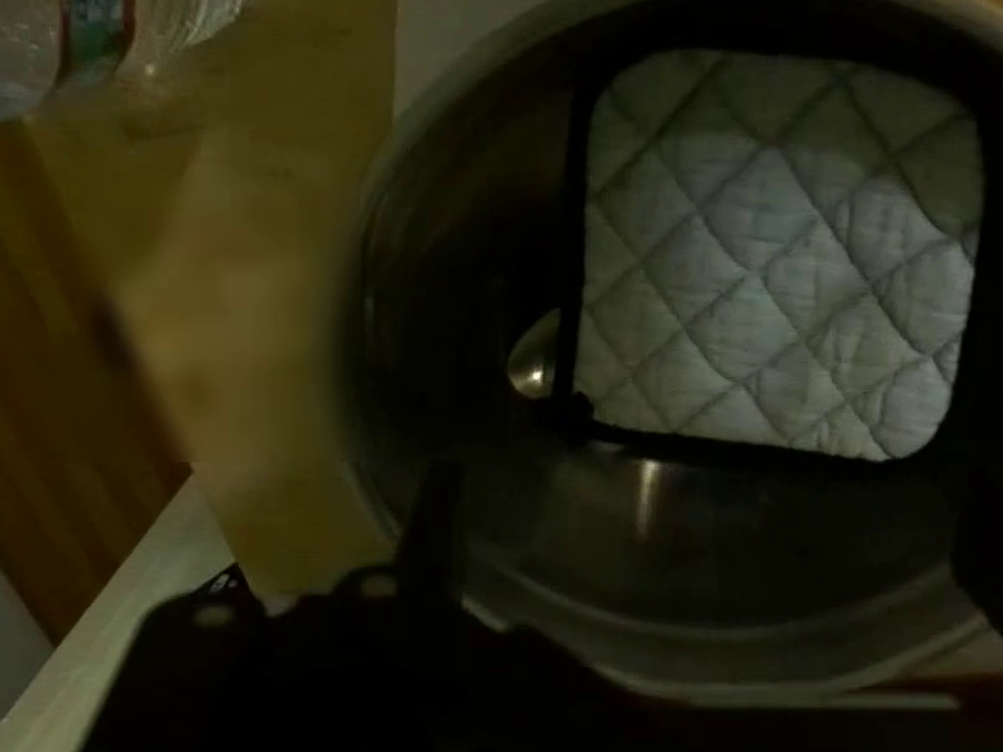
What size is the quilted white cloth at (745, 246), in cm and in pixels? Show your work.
Physical size ~ 13.7 cm
Edges: (586, 227), (973, 275)
Size in pixels = sqrt((973 - 586)**2 + (275 - 227)**2) = 390 px
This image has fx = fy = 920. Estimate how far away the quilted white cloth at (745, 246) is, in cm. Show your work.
Distance = focal length * physical size / size in pixels = 920 * 13.7 / 390 = 32.3 cm
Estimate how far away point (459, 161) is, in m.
0.291
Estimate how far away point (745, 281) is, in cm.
34.0
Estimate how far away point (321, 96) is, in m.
0.380
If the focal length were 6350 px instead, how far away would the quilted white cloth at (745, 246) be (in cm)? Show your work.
Distance = focal length * physical size / size in pixels = 6350 * 13.7 / 390 = 223.1 cm
